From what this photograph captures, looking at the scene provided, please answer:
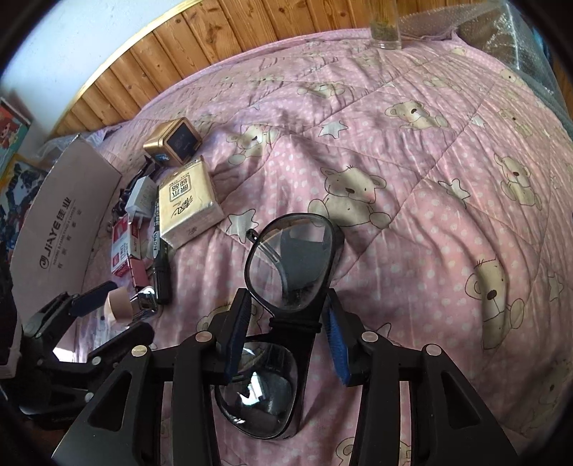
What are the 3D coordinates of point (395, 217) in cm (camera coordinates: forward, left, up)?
(13.0, -7.2, 1.3)

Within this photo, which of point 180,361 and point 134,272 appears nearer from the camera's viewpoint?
point 180,361

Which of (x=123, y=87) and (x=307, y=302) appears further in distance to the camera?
(x=123, y=87)

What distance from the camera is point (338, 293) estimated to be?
0.121 m

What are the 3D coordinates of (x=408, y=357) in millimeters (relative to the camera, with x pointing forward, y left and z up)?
(68, -49, -47)

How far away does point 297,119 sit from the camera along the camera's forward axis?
0.206 meters

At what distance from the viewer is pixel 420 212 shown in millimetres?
126

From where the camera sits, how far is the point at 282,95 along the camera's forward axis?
24.4 centimetres

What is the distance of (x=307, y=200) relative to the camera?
0.152m

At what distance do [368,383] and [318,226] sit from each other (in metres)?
0.096

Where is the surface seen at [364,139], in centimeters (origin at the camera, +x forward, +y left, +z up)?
(16.7, -6.9, 8.4)

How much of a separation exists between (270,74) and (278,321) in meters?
0.377

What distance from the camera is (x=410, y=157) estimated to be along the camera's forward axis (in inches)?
5.77

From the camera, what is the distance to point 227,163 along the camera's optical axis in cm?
20.4

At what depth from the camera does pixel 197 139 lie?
9.45 inches

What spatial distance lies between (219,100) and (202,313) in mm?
324

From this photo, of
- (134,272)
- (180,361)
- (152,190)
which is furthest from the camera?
(152,190)

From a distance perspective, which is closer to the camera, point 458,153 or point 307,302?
point 307,302

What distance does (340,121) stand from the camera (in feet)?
0.614

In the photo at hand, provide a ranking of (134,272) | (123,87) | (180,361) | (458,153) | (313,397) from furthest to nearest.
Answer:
1. (123,87)
2. (134,272)
3. (458,153)
4. (313,397)
5. (180,361)

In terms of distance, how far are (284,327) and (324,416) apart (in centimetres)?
5.8

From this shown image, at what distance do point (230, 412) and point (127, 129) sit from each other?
2.209 ft

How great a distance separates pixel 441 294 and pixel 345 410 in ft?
0.273
